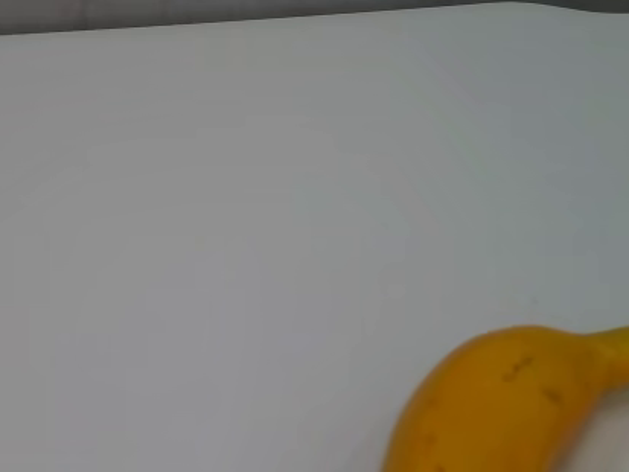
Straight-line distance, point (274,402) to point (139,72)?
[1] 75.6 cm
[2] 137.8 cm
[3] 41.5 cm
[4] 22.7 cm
4
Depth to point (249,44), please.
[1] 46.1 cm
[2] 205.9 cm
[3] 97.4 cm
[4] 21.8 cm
1
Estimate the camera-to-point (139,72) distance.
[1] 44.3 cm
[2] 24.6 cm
1
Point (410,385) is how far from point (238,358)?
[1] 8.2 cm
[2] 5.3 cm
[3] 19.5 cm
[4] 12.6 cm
2
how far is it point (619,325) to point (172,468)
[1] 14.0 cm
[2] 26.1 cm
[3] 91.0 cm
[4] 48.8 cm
1
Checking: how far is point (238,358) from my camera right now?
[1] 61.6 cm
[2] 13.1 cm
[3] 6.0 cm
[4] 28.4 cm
4
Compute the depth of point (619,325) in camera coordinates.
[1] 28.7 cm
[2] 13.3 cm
1
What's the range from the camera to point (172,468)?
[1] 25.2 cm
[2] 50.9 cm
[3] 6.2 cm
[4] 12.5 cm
1
